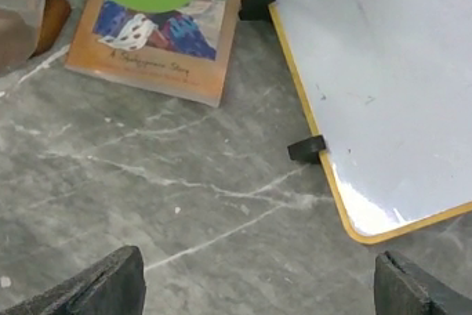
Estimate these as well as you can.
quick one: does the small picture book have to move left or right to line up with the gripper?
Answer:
Right.
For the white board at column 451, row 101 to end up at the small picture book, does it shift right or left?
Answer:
Left.
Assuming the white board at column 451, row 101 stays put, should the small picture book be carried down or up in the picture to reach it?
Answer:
Down.
